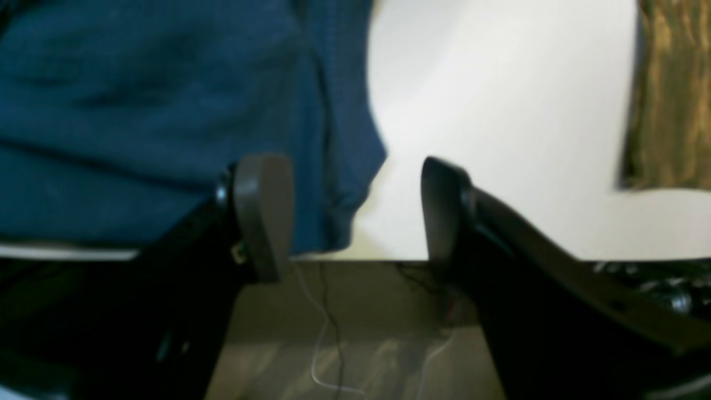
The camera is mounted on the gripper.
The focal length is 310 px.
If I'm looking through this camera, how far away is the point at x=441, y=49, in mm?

roughly 192 millimeters

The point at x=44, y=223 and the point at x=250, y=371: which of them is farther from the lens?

the point at x=250, y=371

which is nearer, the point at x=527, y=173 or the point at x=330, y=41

the point at x=330, y=41

